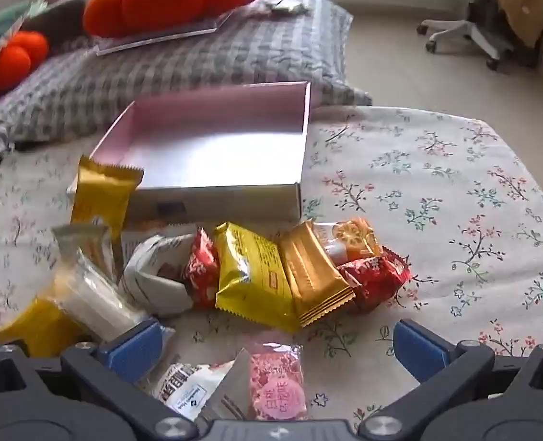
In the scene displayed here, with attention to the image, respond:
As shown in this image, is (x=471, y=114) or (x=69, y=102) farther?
(x=471, y=114)

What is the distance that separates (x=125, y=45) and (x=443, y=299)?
63.7 centimetres

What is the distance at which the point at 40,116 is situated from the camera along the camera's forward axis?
1.630 ft

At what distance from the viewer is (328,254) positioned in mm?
260

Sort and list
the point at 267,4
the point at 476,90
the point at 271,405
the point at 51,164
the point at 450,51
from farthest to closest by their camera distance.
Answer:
the point at 450,51 → the point at 476,90 → the point at 267,4 → the point at 51,164 → the point at 271,405

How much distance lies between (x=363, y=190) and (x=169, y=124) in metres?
0.29

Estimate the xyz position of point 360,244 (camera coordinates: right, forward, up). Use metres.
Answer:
(0.073, 0.287, -0.019)

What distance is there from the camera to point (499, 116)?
1.06 metres

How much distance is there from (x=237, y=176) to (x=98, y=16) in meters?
0.44

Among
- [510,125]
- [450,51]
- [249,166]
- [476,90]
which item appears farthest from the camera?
[450,51]

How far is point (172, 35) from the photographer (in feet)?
1.80

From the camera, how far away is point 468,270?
273mm

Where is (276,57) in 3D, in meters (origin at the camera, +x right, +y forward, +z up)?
(0.007, 0.469, 0.232)

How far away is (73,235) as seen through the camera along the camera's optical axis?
0.28m

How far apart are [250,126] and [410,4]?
7.155ft

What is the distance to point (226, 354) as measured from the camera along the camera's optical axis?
24.5 cm

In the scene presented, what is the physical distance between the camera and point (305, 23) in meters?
0.60

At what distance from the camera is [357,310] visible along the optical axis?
0.840 feet

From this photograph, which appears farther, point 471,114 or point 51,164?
point 471,114

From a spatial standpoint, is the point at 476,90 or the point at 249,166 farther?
the point at 476,90

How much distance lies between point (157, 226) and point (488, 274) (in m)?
0.30

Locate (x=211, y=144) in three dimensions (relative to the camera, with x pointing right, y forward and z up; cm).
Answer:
(-7.5, 43.3, 9.4)

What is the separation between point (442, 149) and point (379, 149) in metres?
0.08
